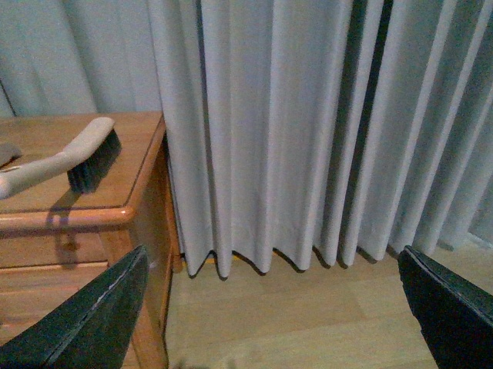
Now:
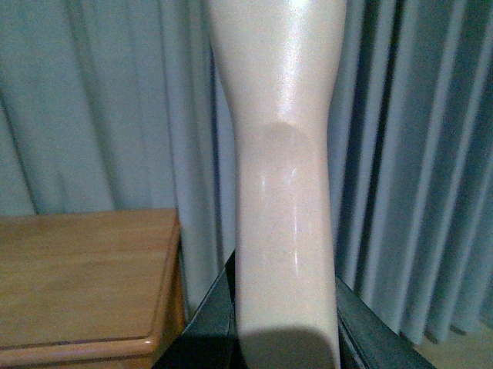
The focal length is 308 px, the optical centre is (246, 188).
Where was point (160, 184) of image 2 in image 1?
[143, 80]
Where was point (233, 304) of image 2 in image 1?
on the gripper
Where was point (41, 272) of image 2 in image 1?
[16, 158]
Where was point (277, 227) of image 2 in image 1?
moved
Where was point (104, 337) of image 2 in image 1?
[78, 207]
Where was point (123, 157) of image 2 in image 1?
[100, 49]
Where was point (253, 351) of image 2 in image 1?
moved
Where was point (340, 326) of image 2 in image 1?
on the gripper
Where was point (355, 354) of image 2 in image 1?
on the gripper
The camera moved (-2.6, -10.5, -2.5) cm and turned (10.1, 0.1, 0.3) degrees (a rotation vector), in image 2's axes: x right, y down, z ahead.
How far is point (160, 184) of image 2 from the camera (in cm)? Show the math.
Match in image 1: (143, 80)
Lens distortion: small
With the camera's turn undone = (143, 80) rotated by (-10.1, -0.1, -0.3) degrees = (147, 138)
Parallax in y = 138 - 184 = -46 px
Pixels from centre = 138 - 188 = -50 px
Depth = (focal length · move down - pixels from centre · move ahead) / parallax = (308 · (-10.5) - (-50) · (-2.5)) / (-46) = (-3234 - 125) / (-46) = -3359 / (-46) = 73.0 cm
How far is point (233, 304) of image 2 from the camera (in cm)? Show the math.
Match in image 1: it moves with the camera, so can't triangulate
Depth by eye ≈ 7.3 cm
